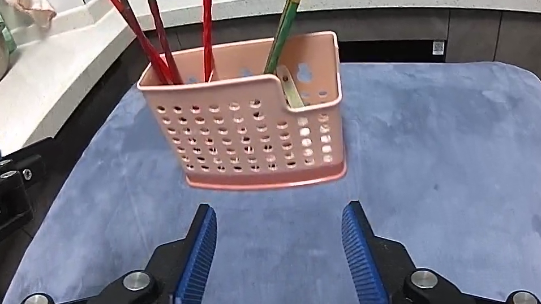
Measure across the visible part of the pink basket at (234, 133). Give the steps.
Actual size ~ 15.7 cm
Opposite edges: (235, 43), (252, 188)
Apparent size = sqrt((252 - 235)**2 + (188 - 43)**2) = 146 px
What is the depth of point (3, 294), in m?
0.361
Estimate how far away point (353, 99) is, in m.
0.465
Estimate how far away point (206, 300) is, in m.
0.295
